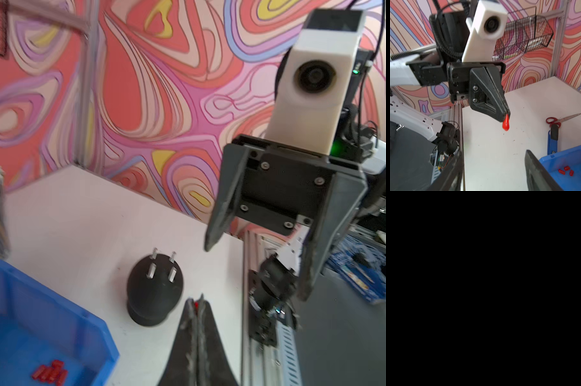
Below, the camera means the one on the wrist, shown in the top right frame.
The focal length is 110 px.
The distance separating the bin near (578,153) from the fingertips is 373 mm.
